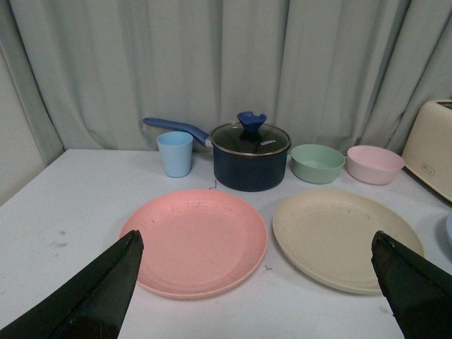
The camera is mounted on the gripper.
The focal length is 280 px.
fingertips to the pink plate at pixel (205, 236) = 4.2 centimeters left / 25.0 centimeters down / 27.1 centimeters forward
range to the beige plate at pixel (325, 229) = 48.0 centimeters
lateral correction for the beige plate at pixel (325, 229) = Right
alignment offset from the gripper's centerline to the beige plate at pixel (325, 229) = 16.2 centimeters right / 25.3 centimeters down
